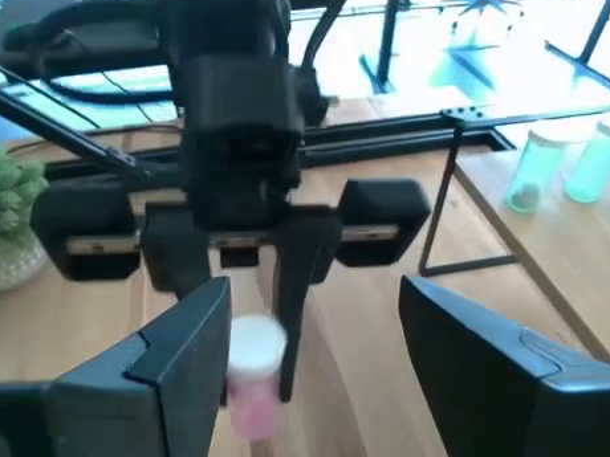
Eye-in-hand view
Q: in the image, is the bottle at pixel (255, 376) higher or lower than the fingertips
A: lower
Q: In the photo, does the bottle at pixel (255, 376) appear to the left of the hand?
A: yes
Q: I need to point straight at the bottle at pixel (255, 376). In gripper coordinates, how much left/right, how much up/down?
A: 2.1 cm left, 5.8 cm down
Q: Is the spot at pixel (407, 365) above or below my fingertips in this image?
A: below
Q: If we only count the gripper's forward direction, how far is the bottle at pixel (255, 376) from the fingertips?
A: 3.6 cm
